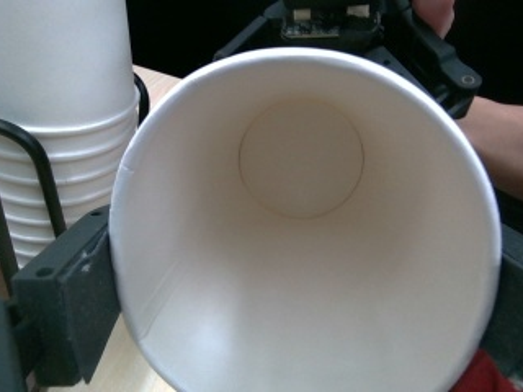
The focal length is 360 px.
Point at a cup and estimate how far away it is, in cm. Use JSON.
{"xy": [308, 245], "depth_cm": 12.2}
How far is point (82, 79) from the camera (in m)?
0.156
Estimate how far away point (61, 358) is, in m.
0.064
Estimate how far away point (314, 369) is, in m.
0.086
